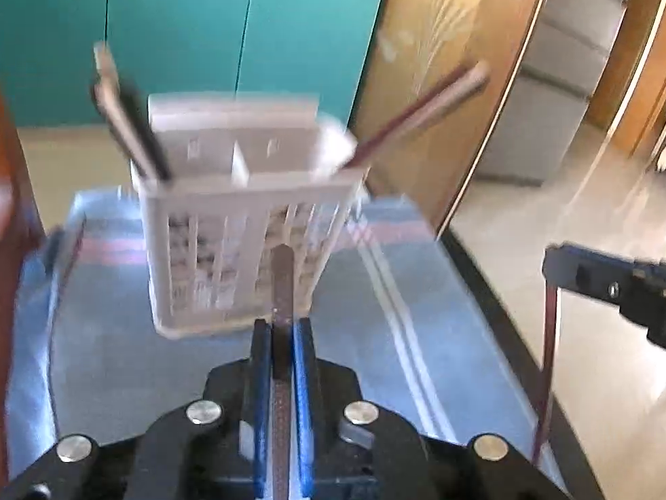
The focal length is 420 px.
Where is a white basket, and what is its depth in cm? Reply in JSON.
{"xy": [257, 181], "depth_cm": 22.5}
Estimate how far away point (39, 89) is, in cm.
110.7
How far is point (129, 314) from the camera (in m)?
0.324
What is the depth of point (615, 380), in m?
0.936
